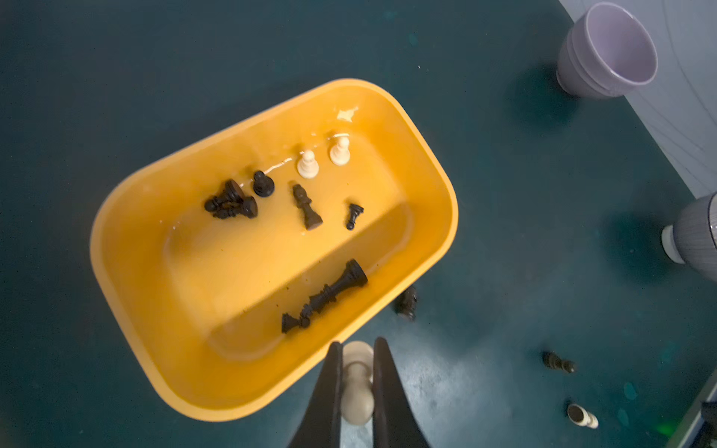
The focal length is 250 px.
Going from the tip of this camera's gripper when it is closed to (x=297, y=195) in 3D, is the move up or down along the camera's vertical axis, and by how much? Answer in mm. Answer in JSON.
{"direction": "up", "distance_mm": 71}

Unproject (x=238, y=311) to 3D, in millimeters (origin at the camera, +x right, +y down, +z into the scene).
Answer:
(-100, 75, 214)

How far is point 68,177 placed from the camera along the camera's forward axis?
0.21 metres

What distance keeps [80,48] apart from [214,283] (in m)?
0.24

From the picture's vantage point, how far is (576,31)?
30.7cm

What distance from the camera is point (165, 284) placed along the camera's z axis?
201 millimetres

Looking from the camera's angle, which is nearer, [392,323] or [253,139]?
[253,139]

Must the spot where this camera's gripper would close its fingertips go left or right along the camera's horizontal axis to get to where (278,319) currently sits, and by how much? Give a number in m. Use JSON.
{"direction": "left", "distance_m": 0.067}

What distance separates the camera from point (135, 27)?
24.7 cm

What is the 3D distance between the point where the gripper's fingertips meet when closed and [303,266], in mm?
146

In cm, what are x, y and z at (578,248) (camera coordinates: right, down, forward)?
(27.7, 3.6, 31.1)

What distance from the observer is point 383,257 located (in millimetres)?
250

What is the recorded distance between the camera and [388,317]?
0.24 m

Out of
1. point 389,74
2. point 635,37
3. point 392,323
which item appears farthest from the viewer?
point 635,37

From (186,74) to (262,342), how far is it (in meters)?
0.25

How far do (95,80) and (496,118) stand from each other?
1.412 ft

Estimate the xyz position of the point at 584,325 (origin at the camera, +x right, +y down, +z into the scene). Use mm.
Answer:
(266, 116, 291)

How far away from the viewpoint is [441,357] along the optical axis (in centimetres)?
24.7

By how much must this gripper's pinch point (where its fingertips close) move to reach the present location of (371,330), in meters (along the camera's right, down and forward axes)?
(0.015, 0.049, 0.142)

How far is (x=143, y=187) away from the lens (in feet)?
0.55

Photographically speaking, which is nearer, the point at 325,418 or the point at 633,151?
the point at 325,418

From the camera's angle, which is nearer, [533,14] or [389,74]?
[389,74]

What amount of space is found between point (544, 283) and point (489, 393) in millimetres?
132

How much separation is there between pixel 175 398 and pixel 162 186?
0.13 meters

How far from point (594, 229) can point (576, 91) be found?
0.566 feet

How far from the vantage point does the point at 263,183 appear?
23.0 cm

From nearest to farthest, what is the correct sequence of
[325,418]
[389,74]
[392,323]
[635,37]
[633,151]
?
[325,418]
[392,323]
[389,74]
[635,37]
[633,151]
